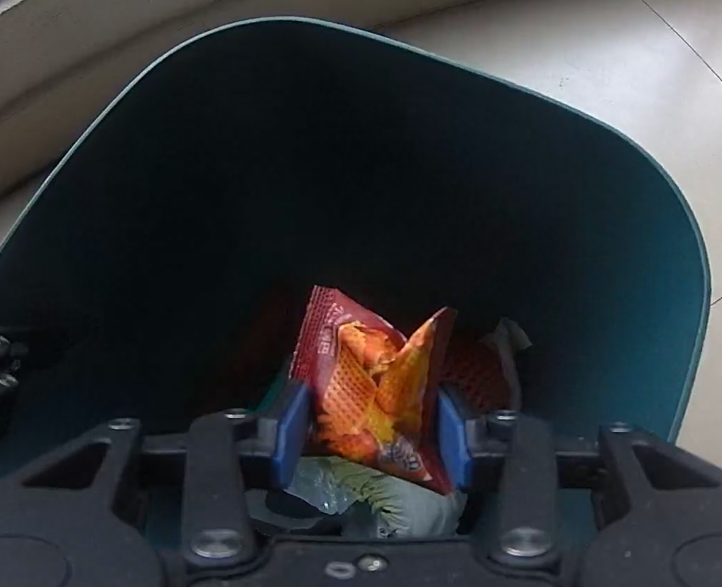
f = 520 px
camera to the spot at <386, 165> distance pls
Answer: I'd estimate 26.0 cm.
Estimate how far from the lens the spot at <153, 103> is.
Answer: 20.6 cm from the camera.
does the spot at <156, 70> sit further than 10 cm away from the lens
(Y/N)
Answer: Y
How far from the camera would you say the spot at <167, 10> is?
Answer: 50.2 cm.
